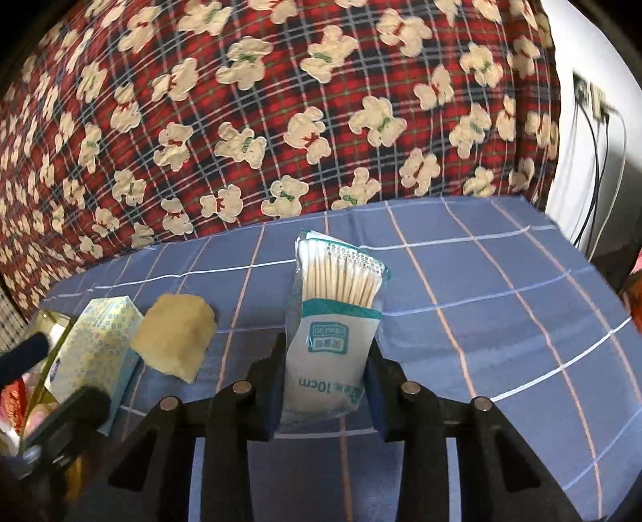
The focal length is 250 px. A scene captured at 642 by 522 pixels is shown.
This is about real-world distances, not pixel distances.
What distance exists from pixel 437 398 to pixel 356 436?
0.260 ft

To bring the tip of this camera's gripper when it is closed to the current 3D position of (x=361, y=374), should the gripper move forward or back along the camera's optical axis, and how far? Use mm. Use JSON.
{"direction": "back", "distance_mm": 32}

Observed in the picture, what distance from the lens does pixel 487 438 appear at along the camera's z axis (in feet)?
0.157

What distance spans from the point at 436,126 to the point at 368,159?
11.2cm

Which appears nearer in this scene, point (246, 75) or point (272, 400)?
point (272, 400)

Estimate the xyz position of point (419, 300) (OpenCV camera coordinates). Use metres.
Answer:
(0.082, 0.020, 0.200)

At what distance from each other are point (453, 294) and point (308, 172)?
0.799 ft

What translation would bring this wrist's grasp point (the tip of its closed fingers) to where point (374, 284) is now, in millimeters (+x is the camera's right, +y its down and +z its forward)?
(27, -32, 6)

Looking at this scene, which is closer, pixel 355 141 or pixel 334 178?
pixel 355 141

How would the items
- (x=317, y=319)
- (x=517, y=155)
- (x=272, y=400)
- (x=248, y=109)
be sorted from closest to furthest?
1. (x=272, y=400)
2. (x=317, y=319)
3. (x=248, y=109)
4. (x=517, y=155)

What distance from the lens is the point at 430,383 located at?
14.2cm

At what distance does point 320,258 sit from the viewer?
0.435ft

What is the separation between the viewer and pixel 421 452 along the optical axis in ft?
0.157

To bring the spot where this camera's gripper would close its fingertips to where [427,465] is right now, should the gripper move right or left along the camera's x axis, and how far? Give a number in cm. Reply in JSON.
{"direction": "right", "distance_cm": 2.4}

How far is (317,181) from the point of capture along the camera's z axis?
33.0 cm

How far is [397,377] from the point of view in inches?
3.38

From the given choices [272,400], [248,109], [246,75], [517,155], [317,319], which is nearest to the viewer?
[272,400]

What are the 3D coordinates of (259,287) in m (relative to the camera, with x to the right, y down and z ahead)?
(-0.066, 0.011, 0.246)

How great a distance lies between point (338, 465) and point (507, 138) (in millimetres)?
464

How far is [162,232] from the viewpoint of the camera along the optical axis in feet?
1.164

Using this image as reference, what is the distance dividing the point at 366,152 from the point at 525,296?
263 millimetres

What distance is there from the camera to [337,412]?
93 millimetres

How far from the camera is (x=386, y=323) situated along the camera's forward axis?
18.7 cm

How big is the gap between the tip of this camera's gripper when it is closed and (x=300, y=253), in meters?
0.052

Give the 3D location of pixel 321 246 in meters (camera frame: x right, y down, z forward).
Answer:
(-0.002, -0.017, 0.137)

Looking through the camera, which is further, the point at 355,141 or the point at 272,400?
the point at 355,141

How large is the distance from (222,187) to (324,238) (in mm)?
257
